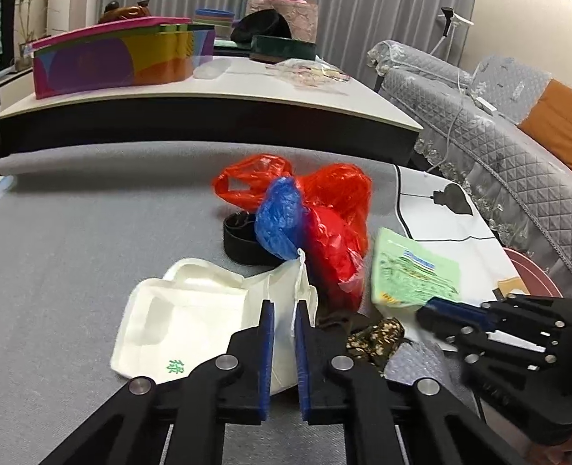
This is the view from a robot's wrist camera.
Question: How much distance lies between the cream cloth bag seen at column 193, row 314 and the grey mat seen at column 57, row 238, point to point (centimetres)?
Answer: Straight line: 17.7 cm.

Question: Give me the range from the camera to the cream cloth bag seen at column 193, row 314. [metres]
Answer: It's about 0.157 m away.

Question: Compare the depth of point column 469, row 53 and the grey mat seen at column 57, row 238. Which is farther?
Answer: Point column 469, row 53 is more distant.

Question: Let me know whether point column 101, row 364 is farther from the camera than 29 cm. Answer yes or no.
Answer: No

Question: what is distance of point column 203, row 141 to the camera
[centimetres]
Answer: It's about 26.9 cm away.

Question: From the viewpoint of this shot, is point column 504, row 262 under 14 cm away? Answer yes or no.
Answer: No

